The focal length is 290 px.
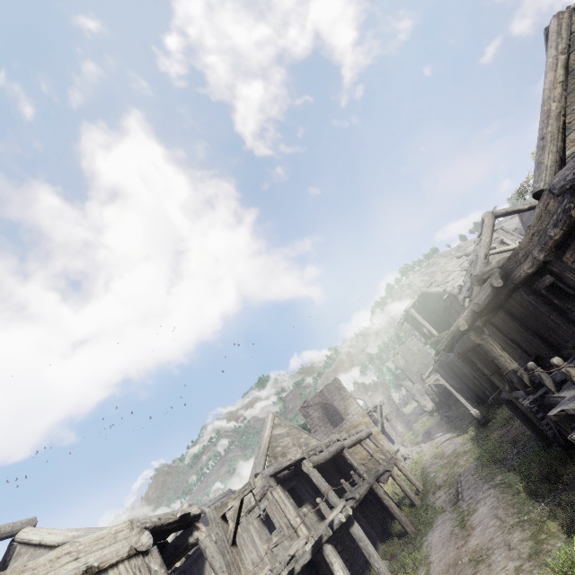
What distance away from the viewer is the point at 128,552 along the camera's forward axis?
7215 millimetres

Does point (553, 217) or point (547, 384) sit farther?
point (547, 384)

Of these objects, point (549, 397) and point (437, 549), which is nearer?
point (549, 397)

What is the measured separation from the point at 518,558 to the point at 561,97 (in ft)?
34.4

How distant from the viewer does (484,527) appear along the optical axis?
8844 millimetres

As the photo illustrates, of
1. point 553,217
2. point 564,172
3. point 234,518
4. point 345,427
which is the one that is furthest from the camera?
point 345,427

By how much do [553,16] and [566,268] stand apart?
21.0 feet

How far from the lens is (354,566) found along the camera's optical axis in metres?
12.7

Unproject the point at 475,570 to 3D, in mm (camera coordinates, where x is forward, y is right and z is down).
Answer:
(7375, 4828, 7271)

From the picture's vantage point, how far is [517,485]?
364 inches

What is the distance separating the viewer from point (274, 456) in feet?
52.2

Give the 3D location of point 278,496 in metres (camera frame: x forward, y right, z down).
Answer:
(13.04, -0.39, 9.47)

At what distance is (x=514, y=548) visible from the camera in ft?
22.8

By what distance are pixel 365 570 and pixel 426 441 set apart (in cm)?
2397

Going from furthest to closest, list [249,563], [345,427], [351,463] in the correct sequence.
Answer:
[345,427], [351,463], [249,563]

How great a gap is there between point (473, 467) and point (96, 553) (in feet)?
55.6

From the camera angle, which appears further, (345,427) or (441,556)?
(345,427)

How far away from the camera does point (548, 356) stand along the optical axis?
1091cm

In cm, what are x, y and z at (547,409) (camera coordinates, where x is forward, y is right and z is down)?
(798, 722, 338)

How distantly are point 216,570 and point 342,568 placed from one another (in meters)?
3.95

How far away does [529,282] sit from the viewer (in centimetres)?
892

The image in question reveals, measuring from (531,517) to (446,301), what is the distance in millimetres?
18501

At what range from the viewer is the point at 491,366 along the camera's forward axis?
10.8 m
